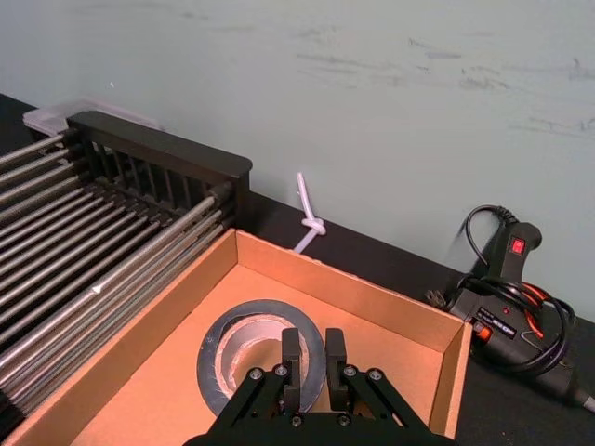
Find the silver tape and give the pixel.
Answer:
[244,345]

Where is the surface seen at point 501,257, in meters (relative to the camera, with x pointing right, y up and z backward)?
(0.154, -0.023, -0.278)

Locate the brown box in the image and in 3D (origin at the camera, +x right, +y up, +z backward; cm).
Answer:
[148, 371], at (-10.5, -9.9, -25.2)

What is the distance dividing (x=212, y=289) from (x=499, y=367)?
22.6 cm

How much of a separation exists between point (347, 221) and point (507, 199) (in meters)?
0.156

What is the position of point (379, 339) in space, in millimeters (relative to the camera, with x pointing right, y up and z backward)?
(62, -86, -281)

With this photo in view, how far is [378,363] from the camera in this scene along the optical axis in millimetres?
266

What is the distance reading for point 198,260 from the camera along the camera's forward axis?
0.933ft

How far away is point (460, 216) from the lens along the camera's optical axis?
328 mm

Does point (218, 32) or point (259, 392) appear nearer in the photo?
point (259, 392)

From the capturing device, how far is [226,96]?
1.298ft

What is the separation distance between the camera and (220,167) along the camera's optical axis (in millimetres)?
305

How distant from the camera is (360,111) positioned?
326mm

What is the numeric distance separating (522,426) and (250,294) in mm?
214

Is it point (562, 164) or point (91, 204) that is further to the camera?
point (91, 204)

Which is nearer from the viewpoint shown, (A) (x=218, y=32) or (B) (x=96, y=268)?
(B) (x=96, y=268)

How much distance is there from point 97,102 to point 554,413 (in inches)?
23.82

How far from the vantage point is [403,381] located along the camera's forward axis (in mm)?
255

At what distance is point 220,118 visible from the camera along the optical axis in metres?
0.417
